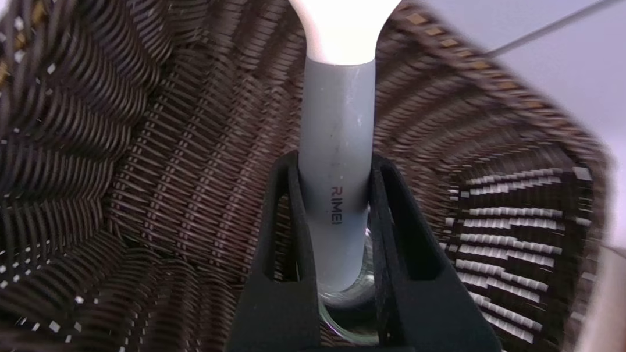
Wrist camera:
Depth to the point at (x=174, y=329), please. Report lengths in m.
around 0.166 meters
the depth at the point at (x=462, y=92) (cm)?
around 20.9 centimeters
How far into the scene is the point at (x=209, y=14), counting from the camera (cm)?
around 20.5 centimeters
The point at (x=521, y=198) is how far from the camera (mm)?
around 257 millimeters
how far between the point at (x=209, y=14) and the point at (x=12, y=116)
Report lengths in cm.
around 11.9 centimeters
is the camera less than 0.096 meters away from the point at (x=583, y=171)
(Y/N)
N
